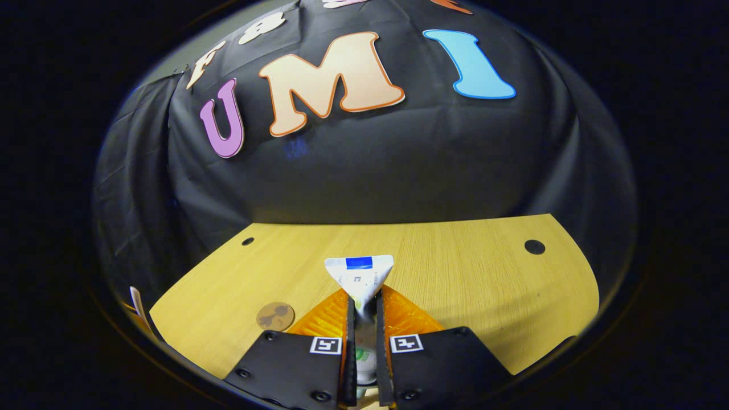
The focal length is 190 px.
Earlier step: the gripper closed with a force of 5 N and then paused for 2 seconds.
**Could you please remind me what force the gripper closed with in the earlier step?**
5 N

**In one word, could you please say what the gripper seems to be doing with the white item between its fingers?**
Grasping

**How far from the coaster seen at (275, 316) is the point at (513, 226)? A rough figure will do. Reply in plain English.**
Straight-line distance, the point at (513, 226) to the coaster seen at (275, 316): 0.58 m.

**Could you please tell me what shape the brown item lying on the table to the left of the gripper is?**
Round, like a disc

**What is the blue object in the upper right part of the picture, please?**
A letter I

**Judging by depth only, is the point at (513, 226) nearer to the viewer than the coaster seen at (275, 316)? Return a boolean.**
False

